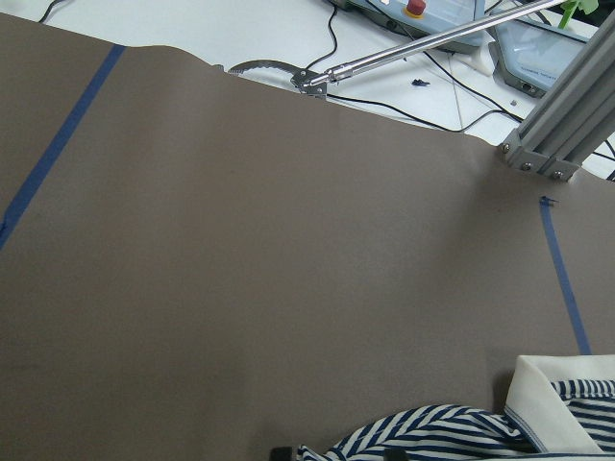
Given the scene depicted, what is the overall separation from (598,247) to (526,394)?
7.54 inches

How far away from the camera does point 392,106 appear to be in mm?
629

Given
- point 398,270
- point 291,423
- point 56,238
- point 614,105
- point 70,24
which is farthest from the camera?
point 70,24

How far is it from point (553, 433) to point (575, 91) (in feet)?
0.849

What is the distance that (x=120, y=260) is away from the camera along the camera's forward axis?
10.83 inches

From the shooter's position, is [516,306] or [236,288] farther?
[516,306]

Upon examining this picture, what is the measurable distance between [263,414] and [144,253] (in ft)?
0.404

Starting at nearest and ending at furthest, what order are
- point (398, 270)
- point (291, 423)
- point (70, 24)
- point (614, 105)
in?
point (291, 423)
point (398, 270)
point (614, 105)
point (70, 24)

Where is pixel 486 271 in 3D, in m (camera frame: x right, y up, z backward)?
(0.139, -0.030, -0.348)

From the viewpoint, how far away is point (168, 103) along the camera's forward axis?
36.5cm

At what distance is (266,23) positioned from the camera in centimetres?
68.2

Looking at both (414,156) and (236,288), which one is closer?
(236,288)

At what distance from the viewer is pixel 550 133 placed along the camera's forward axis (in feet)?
1.285

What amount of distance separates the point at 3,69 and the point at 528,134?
0.438 m

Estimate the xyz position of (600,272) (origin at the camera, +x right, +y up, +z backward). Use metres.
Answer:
(0.250, -0.033, -0.381)

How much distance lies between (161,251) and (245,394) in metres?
0.105

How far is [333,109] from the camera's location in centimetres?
41.7

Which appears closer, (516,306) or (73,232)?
(73,232)

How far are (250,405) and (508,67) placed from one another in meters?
0.714

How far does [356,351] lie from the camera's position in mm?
281

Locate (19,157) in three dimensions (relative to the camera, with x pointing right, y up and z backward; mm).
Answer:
(-194, 51, -299)

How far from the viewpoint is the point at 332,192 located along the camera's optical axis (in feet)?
1.164

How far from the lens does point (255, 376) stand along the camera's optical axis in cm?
25.6
